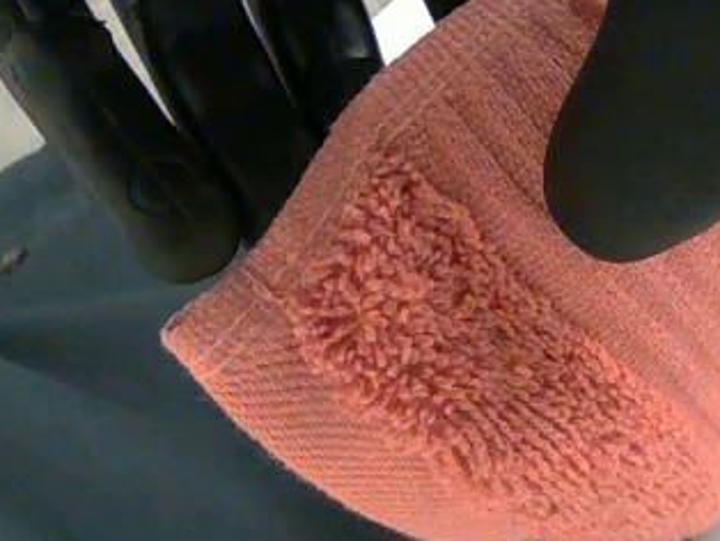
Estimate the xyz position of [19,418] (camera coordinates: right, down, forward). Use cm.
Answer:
(-10.1, 4.4, 27.2)

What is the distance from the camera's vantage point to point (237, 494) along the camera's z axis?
24.3cm

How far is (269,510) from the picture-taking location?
0.238m

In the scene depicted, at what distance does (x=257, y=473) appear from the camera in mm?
246

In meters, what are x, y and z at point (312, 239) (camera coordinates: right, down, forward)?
(-0.006, -0.004, 0.114)

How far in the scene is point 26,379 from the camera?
0.927ft

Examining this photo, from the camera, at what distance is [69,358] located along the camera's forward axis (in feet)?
0.963

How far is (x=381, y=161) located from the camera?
11.1 centimetres

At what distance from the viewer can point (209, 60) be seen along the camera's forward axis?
0.126 meters

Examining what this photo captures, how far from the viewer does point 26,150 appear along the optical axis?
2.075 ft

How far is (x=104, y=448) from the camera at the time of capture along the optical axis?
0.261 m

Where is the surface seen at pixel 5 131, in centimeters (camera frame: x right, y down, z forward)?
(-24.1, -9.5, 62.5)
